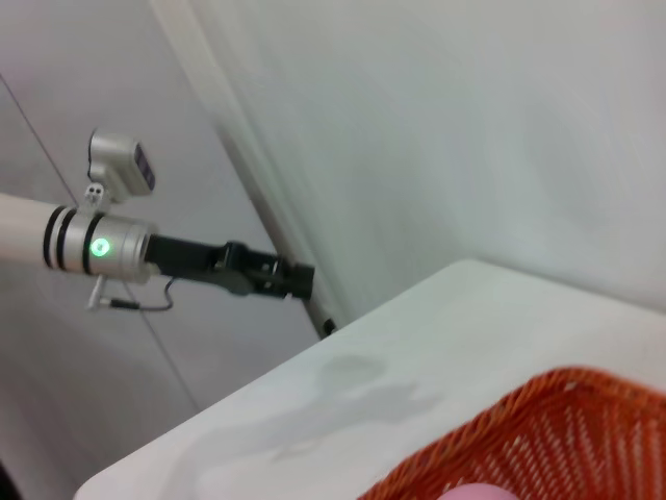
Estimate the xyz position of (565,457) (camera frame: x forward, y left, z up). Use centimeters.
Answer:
(41.5, -14.7, -13.4)

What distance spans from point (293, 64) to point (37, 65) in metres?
0.636

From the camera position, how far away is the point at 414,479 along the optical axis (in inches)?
15.29

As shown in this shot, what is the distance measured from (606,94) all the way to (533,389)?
0.893ft

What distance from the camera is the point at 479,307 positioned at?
0.744 metres

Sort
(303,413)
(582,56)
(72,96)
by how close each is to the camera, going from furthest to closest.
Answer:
(72,96), (303,413), (582,56)

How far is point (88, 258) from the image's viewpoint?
0.529 m

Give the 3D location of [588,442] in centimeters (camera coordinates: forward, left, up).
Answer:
(40.7, -15.9, -12.2)

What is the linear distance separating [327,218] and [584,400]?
1011 millimetres

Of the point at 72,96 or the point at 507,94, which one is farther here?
the point at 72,96

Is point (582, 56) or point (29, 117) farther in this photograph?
point (29, 117)

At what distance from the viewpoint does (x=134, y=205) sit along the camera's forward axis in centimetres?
153.8

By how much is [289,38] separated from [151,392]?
41.48 inches

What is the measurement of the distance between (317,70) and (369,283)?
1.589 feet

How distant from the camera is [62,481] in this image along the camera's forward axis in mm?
1684

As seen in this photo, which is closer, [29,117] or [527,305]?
[527,305]

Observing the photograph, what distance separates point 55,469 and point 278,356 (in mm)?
644

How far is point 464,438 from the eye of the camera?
40.0 cm

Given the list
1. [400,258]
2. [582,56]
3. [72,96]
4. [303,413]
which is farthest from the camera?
[72,96]

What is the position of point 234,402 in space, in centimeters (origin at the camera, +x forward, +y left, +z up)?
(79.6, 13.2, -18.9)

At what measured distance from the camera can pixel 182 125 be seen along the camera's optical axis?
1530mm

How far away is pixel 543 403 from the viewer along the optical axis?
1.344ft

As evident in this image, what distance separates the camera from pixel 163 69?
1.481m
